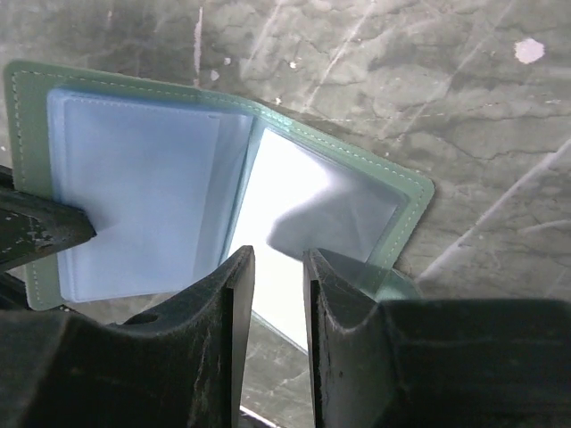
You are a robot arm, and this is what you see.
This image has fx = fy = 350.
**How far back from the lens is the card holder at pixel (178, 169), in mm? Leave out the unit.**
139

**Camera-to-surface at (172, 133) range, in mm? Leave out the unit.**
130

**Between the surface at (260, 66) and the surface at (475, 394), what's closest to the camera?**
surface at (475, 394)

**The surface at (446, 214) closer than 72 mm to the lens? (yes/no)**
no

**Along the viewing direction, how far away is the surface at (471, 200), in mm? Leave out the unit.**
124

